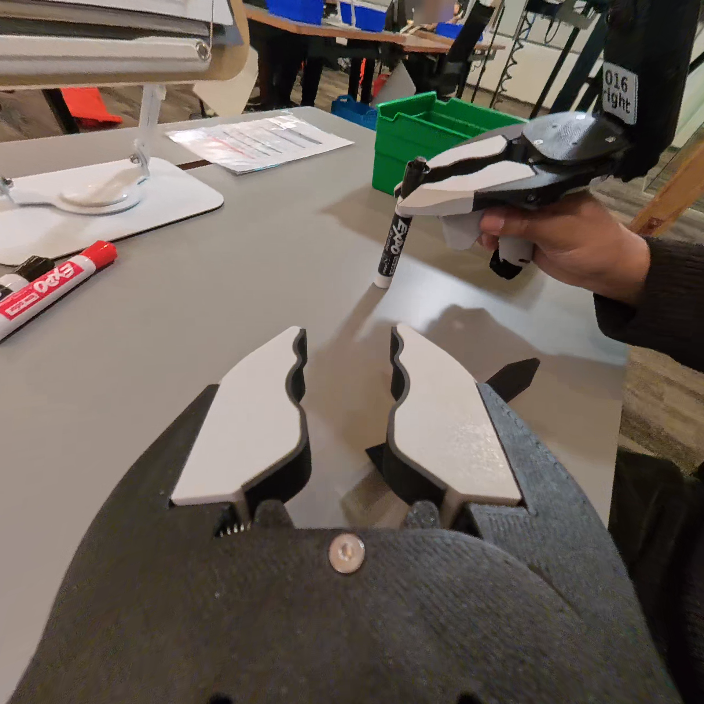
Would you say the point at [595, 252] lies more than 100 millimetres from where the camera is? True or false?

True.

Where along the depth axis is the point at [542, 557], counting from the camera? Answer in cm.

About 5.3 centimetres from the camera.

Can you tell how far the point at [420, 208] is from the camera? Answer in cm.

The point at [420, 208] sits about 22.5 centimetres away.

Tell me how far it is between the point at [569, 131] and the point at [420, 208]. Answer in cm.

I'd say 11.5 centimetres.

